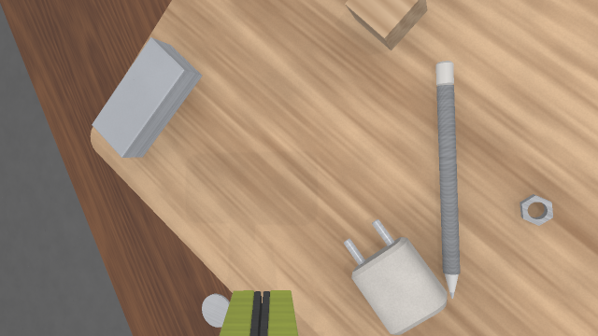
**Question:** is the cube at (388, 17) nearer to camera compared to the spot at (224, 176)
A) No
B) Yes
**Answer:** B) Yes

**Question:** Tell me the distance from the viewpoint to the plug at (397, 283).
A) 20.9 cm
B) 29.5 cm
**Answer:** A) 20.9 cm

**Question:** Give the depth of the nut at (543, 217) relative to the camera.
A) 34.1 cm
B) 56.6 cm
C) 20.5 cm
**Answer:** C) 20.5 cm

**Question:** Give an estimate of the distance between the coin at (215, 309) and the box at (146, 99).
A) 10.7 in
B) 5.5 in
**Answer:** B) 5.5 in

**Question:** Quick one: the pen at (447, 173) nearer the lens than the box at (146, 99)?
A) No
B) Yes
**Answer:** B) Yes

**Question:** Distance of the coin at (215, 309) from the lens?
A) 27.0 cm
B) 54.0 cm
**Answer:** A) 27.0 cm

